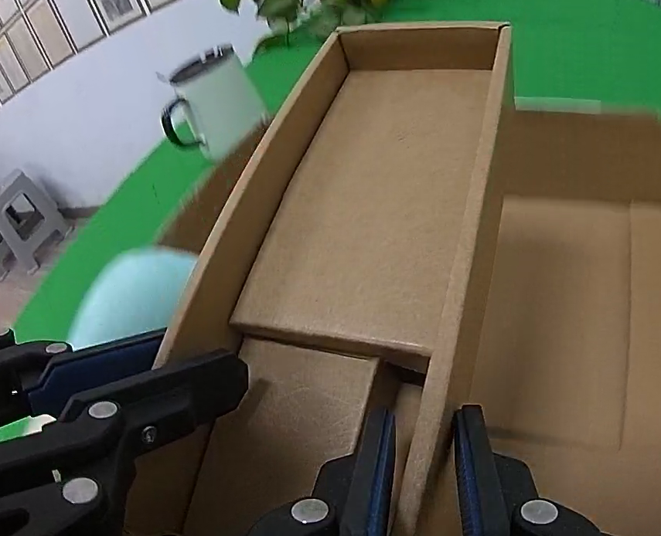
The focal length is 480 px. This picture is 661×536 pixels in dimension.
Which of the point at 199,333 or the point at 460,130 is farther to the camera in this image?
the point at 460,130

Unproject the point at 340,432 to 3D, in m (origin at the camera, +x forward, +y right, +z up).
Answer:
(0.131, 0.002, -0.047)

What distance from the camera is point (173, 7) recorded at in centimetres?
122.9

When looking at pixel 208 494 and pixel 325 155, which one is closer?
pixel 208 494

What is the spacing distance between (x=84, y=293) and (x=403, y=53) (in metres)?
0.40

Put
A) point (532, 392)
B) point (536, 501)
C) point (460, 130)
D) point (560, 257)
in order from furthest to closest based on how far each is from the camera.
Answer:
point (560, 257) → point (532, 392) → point (460, 130) → point (536, 501)

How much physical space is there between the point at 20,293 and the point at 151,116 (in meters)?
1.60

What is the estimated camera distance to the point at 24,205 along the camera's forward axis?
254.7 cm

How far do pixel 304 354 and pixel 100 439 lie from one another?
7.0cm

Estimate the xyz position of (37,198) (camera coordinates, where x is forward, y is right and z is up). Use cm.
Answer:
(250.9, -183.3, 44.4)

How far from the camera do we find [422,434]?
0.327ft

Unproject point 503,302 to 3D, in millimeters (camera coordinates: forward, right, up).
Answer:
(250, 95, -19)

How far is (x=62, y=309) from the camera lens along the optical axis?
0.45 meters

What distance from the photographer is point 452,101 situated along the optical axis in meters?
0.18

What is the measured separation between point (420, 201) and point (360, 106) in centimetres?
6.3

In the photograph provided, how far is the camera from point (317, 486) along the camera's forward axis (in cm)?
8.9

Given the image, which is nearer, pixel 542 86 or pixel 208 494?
pixel 208 494

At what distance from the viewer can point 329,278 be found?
0.15 m

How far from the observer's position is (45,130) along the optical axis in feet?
6.92

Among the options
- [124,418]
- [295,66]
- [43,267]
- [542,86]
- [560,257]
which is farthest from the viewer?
[43,267]

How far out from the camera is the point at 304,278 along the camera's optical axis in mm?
157

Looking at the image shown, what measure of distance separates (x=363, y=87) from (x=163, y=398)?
15.6 cm
